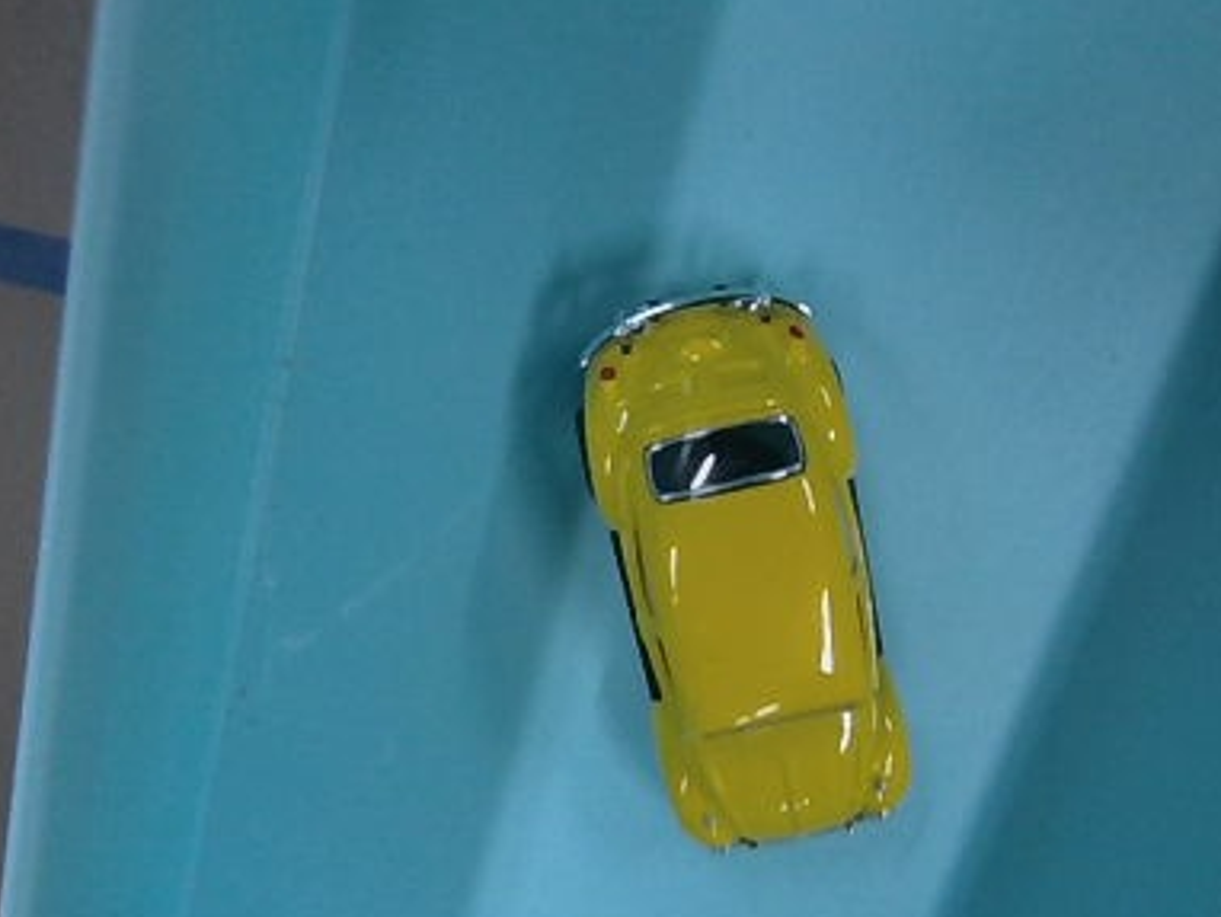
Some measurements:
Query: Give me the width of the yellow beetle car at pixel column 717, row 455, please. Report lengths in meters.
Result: 0.041 m
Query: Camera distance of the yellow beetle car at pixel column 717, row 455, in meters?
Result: 0.245 m
